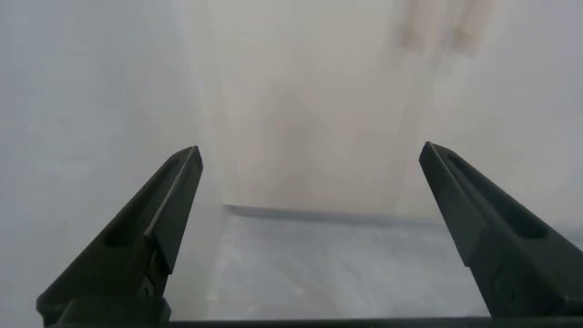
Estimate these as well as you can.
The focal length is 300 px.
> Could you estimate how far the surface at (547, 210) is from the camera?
The camera is 70.9 cm from the surface at (547, 210).
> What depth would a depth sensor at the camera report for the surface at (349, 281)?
Roughly 75.8 cm.
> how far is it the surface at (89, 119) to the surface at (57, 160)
6.1 cm
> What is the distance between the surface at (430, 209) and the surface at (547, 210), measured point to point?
Around 27.9 cm, point to point.
